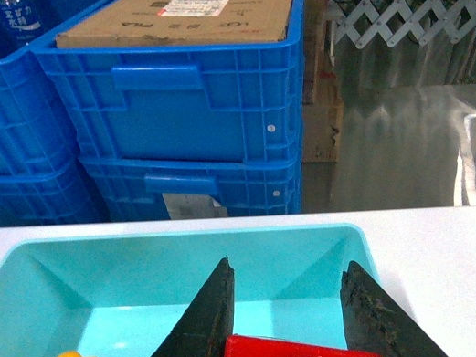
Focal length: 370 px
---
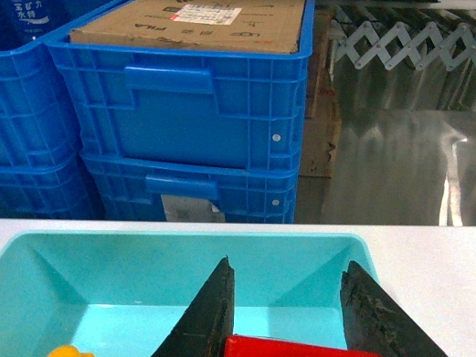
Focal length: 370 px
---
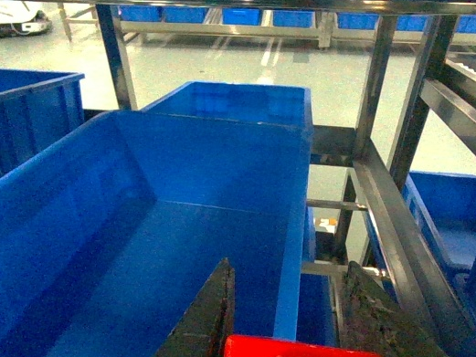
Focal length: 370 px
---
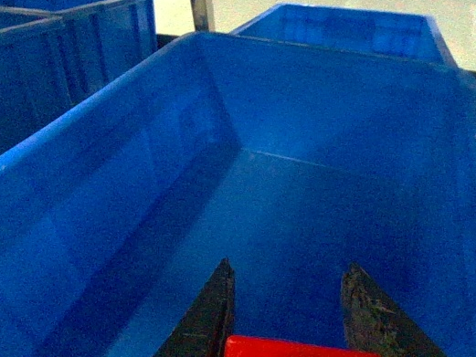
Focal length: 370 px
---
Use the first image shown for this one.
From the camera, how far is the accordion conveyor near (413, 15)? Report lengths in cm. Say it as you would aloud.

One hundred twenty centimetres

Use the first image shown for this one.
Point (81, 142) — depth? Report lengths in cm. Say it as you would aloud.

Fifty-two centimetres

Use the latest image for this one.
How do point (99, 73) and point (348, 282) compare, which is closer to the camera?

Point (348, 282)

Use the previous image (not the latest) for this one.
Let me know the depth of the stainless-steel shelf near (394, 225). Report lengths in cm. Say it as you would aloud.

Sixty-three centimetres

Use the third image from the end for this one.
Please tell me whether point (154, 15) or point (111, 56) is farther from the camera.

Point (154, 15)

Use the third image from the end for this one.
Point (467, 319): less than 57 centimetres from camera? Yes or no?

Yes

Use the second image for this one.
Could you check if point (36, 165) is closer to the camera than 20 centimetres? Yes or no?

No

